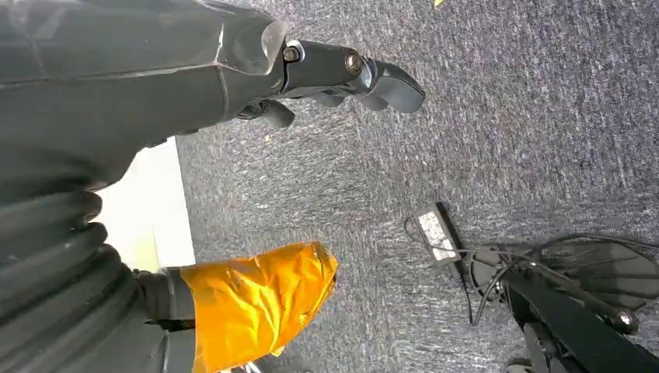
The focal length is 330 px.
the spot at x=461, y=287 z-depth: 0.616 m.
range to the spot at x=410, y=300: 0.684 m.
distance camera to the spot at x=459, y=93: 0.598 m.
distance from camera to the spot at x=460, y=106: 0.598 m.
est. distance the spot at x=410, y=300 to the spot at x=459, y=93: 0.417 m.
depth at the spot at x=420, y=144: 0.653 m.
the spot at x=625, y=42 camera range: 0.446 m.
